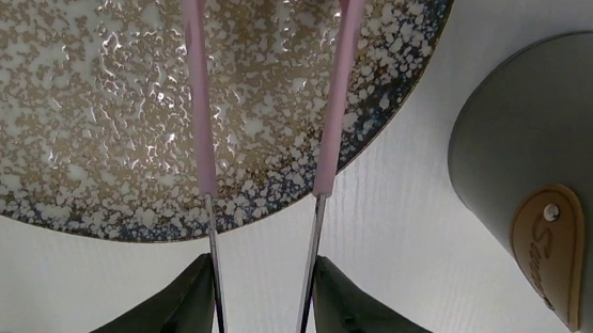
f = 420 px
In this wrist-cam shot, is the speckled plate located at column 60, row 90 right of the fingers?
no

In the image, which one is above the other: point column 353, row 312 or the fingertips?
the fingertips

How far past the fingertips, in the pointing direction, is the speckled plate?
around 3.1 inches

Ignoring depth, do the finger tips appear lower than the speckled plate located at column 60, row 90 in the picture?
yes

